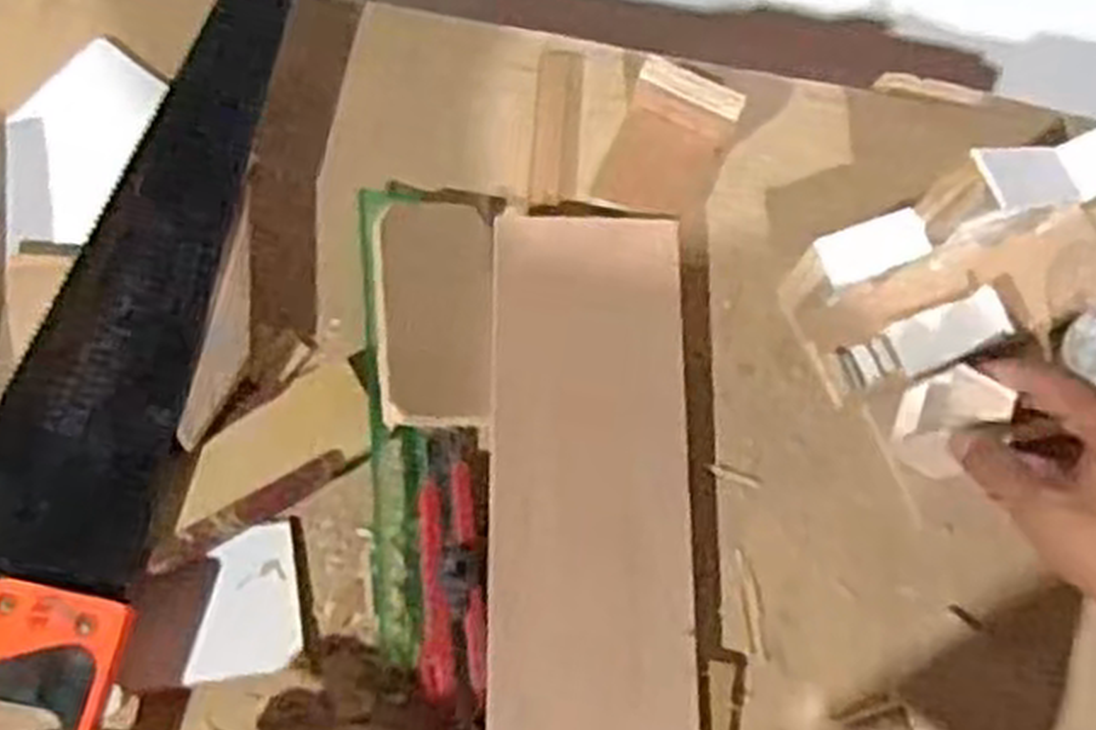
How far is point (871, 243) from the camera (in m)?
0.599
